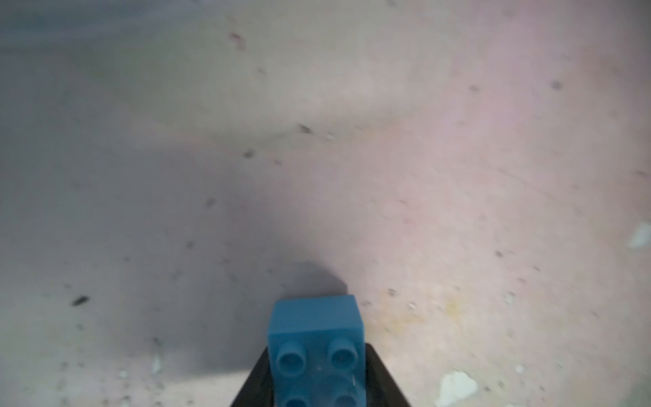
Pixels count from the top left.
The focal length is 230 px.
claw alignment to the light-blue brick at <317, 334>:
0 mm to the left / 24 mm up
